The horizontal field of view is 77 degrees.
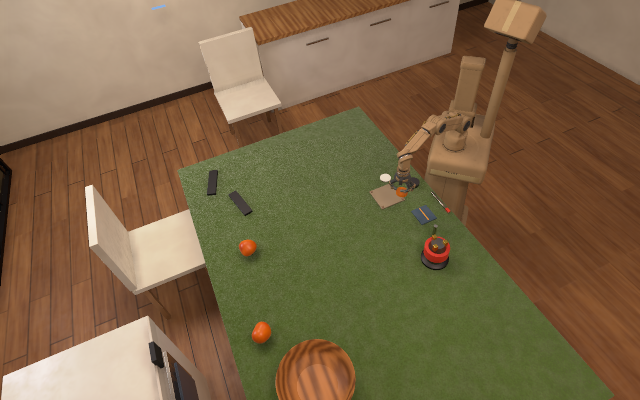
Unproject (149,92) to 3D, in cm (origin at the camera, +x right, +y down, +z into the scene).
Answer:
(-173.7, -109.5, 412.4)

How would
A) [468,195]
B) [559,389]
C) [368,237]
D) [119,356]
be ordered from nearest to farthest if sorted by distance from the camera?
[559,389]
[119,356]
[368,237]
[468,195]

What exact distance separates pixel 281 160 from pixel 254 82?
1.41 meters

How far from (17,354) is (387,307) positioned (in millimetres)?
2418

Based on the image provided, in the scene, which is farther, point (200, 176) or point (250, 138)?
point (250, 138)

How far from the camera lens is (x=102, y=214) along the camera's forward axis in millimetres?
2185

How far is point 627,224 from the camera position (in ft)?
9.27

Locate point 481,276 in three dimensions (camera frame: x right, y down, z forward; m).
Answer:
(0.729, 0.345, 1.828)

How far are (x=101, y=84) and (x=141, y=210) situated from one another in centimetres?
147.3

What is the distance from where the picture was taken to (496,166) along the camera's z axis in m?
3.29

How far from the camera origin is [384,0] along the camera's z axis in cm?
371.5

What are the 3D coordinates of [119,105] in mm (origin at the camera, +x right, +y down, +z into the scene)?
(-2024, -954, 4088)

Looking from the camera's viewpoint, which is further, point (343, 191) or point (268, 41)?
point (268, 41)

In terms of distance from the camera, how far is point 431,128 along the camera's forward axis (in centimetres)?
175.9

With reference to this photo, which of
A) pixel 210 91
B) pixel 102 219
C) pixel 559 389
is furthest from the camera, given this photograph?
pixel 210 91

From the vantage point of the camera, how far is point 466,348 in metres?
1.63

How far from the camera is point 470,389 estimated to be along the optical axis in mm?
1529

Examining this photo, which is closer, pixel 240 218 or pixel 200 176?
pixel 240 218

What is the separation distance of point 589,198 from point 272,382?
106.05 inches

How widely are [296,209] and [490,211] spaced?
1.61 m

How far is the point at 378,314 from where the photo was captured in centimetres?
175.2

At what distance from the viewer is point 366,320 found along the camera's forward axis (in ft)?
5.70

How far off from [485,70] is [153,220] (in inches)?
137.95
